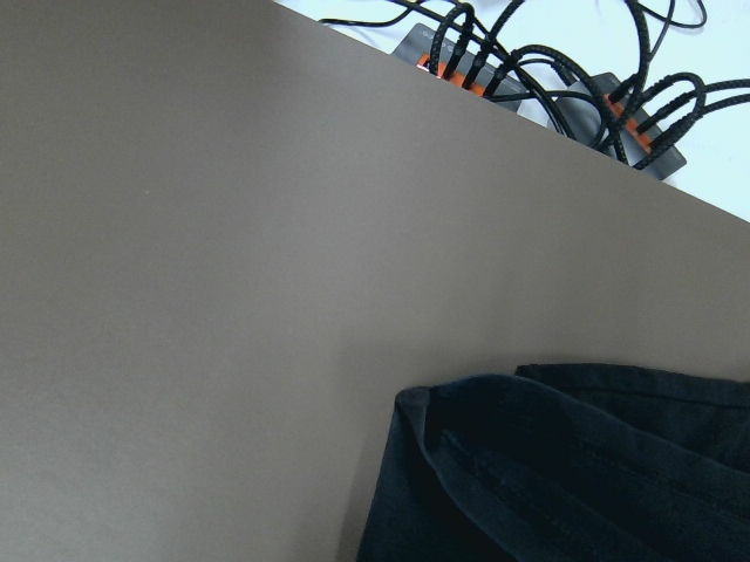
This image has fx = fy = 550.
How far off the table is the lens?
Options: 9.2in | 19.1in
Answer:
9.2in
